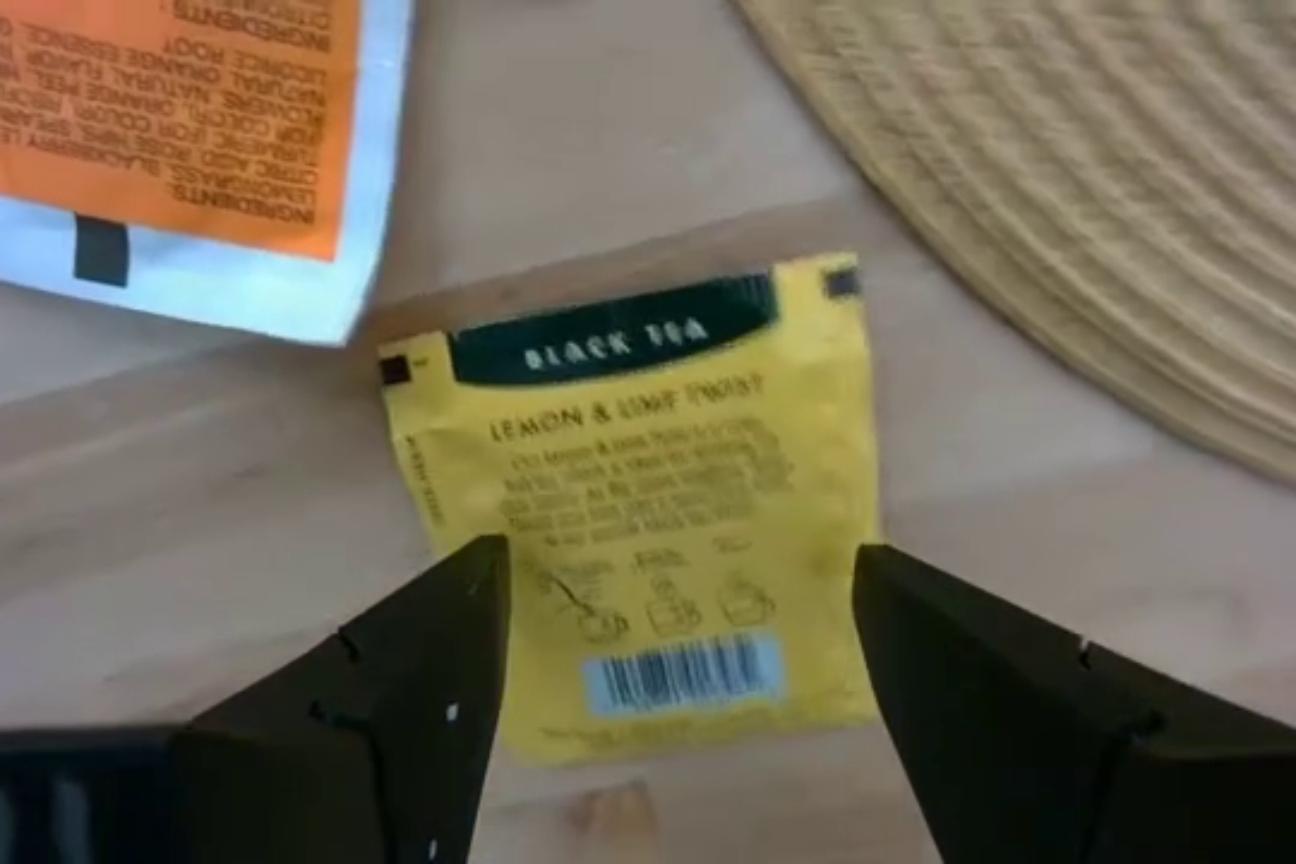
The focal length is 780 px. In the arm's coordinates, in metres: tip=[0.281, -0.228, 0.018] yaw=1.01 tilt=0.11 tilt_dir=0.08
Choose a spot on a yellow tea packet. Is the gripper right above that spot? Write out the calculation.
Yellow tea packet: at (639, 502)
Going straight down, the gripper lands at: (687, 551)
Error right in the image ≈ -0.007 m
Error up in the image ≈ 0.007 m
Image right, in the arm's axes = (cos(yaw), sin(yaw)) = (cos(1.01), sin(1.01)) = (0.532, 0.847)
Image up, in the arm's axes = (-sin(yaw), cos(yaw)) = (-0.847, 0.532)
Move = error right × image right + error up × image up = -0.007 × (0.532, 0.847) + 0.007 × (-0.847, 0.532) = (-0.010, -0.002) m
Goal = tip + move = (0.281, -0.228) + (-0.010, -0.002) = (0.271, -0.230) m
Length of the move = √((-0.010)² + (-0.002)²) = 0.010 m
Lined up (within 0.02 m)? 0.010 < 0.02, so yes
